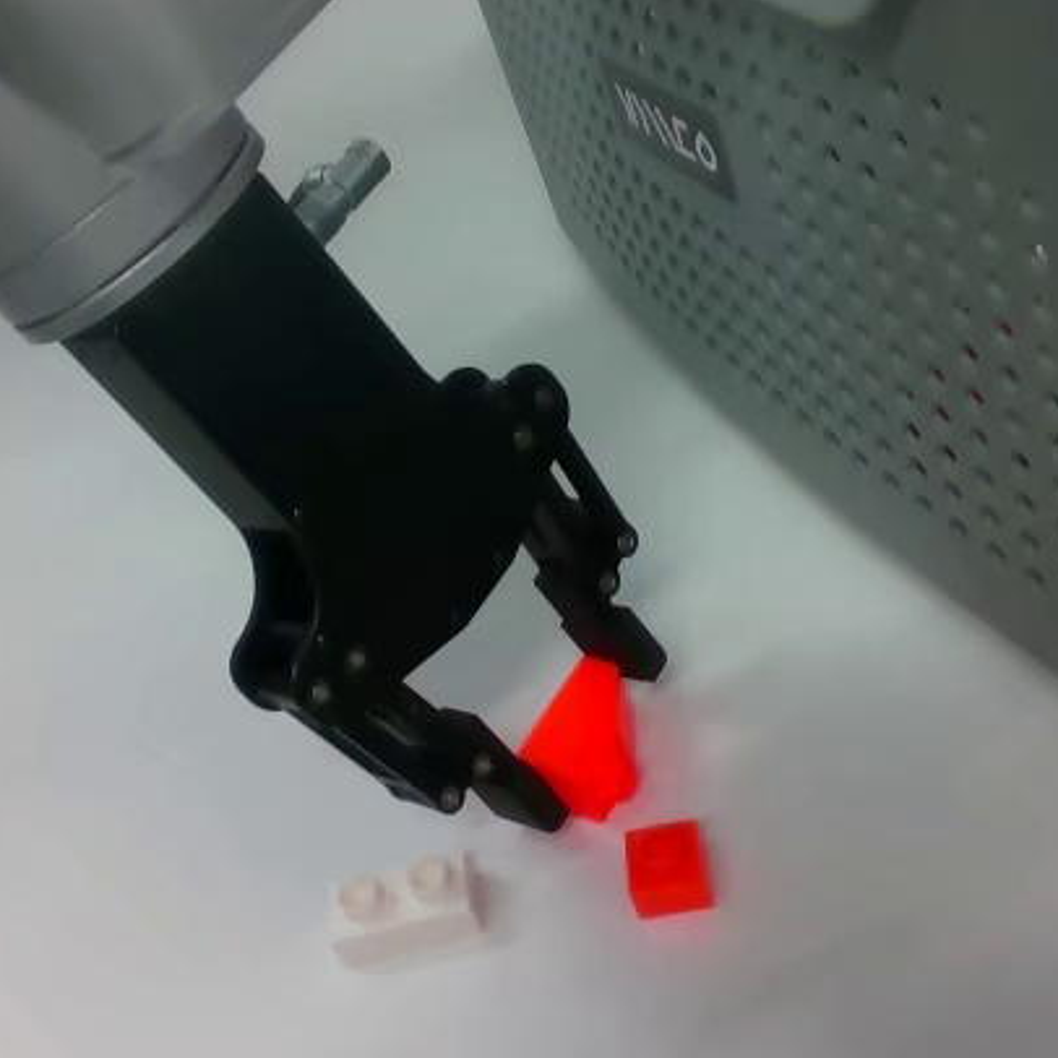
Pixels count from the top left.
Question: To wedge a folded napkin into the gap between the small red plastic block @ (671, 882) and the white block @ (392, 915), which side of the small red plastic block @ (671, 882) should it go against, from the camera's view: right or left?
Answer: left

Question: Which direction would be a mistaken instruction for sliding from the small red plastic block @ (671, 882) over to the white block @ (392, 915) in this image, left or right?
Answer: right

